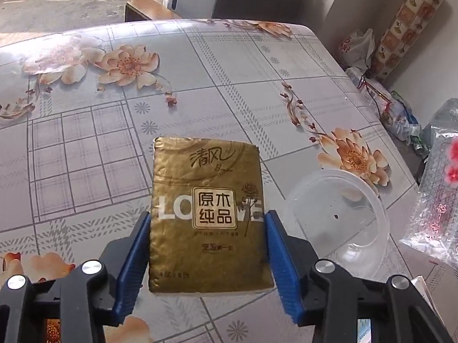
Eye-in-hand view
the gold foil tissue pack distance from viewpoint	4.4 in
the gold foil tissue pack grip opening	1.9 in
